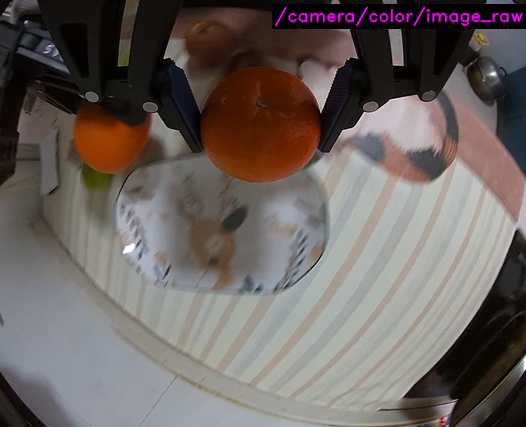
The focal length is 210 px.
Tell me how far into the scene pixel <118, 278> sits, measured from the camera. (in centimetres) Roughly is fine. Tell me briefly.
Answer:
Its depth is about 31 centimeters.
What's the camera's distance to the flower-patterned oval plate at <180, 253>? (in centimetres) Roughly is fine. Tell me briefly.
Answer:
Estimated at 27 centimeters.
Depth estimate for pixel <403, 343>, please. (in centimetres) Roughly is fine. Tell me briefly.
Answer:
Pixel <403, 343> sits about 23 centimeters away.
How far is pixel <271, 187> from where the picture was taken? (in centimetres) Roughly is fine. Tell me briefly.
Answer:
Depth: 23 centimeters.
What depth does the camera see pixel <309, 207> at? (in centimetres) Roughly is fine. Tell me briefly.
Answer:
Estimated at 22 centimeters.
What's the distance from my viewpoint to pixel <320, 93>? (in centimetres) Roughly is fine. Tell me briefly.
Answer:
It's 21 centimeters away.
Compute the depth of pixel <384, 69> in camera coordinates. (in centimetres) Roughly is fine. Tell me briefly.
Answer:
Around 5 centimeters.
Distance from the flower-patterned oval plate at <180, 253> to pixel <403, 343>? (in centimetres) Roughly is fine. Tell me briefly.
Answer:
Best guess: 36 centimeters.
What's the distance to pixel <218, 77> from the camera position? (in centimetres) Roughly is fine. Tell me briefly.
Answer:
It's 23 centimeters away.
